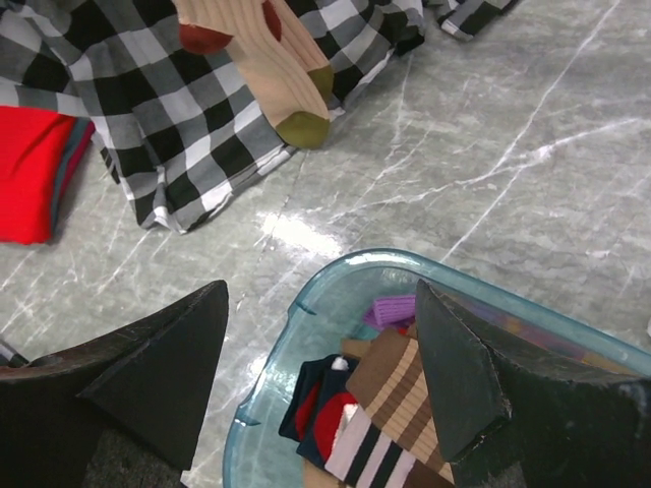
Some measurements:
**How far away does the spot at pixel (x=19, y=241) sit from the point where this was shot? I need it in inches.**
20.7

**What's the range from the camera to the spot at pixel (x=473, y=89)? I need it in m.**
0.408

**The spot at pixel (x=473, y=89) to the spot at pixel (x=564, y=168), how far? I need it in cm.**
12.1

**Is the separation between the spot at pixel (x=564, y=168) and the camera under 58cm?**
yes

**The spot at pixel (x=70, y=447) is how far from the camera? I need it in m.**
0.063

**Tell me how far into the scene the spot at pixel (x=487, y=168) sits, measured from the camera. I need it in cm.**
38.2

